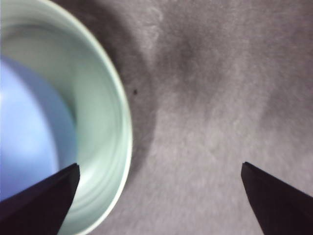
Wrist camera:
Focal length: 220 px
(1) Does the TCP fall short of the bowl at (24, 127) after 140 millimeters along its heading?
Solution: No
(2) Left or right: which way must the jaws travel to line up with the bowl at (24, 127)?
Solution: Left, no doubt.
